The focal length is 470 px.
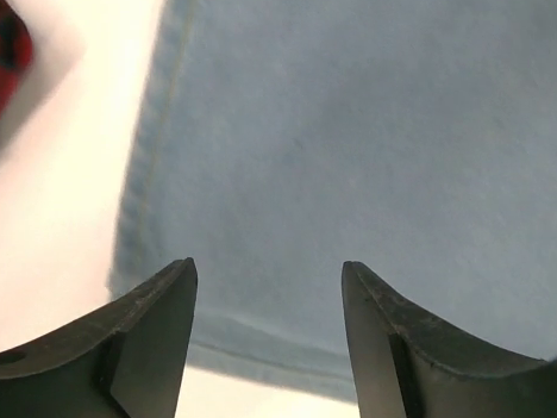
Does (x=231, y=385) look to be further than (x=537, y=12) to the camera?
Yes

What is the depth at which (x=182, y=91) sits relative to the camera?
0.220 m

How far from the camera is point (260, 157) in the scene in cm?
22.5

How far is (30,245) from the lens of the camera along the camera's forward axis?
0.245m

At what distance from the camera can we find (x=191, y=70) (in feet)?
0.712

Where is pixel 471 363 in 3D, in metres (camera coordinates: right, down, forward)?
(0.028, 0.022, 0.065)

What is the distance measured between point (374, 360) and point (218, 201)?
0.151m

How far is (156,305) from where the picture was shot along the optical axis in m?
0.105

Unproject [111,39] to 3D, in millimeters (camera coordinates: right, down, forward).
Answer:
(-77, -78, 216)

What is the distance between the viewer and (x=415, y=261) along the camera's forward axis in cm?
23.2

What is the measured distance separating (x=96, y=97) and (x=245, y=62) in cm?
7.3

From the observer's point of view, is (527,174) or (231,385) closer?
(527,174)

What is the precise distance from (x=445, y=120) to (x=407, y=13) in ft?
0.166

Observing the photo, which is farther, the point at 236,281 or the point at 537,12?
the point at 236,281

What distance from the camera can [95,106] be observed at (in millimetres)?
224

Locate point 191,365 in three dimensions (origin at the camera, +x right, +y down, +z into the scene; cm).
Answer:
(-4.8, 8.6, 25.6)

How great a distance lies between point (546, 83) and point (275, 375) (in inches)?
7.79

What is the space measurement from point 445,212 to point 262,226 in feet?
0.295

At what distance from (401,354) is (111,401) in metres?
0.049

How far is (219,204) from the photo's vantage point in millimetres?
232

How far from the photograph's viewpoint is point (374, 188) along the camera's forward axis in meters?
0.224
